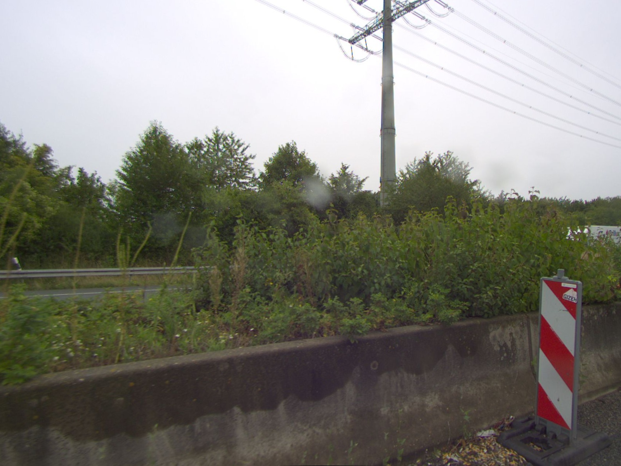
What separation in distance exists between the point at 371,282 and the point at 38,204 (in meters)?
22.6

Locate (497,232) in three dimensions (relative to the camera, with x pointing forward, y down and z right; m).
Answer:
(3.88, -0.01, 1.95)

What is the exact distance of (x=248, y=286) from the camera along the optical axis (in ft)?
13.6

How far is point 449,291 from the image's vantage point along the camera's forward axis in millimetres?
3411

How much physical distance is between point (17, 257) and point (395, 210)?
103 ft

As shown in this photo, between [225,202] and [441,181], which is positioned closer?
[225,202]

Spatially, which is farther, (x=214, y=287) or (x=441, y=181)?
(x=441, y=181)

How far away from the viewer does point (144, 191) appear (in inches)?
874

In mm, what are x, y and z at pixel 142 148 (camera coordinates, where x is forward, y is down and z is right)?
(22310, -4607, -9540)

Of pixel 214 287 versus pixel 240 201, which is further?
pixel 240 201

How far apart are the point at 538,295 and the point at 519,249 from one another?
4.02 ft

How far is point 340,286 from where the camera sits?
3.55m

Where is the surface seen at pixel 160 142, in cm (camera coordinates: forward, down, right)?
(2209, -490, -846)

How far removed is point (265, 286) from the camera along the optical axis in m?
3.75

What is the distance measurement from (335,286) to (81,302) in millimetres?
9520

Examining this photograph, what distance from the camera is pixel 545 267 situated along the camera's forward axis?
139 inches

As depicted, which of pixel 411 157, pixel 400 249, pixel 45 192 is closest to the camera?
pixel 400 249

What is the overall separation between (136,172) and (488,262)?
21.7 meters

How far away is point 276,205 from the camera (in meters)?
25.0

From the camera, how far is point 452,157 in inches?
1272

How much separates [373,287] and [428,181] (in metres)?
31.0

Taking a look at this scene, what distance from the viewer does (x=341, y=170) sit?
1449 inches

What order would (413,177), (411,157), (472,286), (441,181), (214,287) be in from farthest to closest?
(411,157), (413,177), (441,181), (214,287), (472,286)
